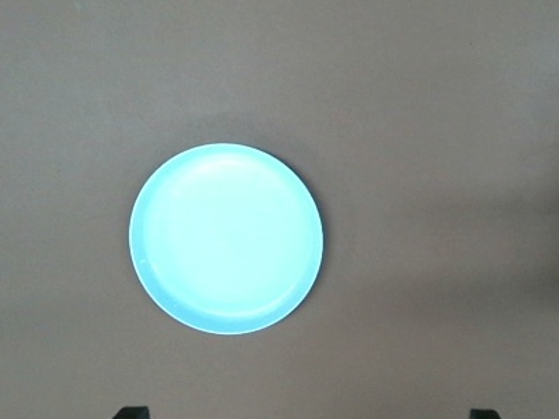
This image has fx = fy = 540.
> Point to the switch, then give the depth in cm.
Switch not found
> From pixel (512, 371), how far is pixel (365, 146)? (Unit: cm) No need to be exact. Just the number.
28
> Give the pixel coordinates of the empty light-blue plate.
(228, 237)
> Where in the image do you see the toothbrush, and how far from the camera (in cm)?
Not in the image
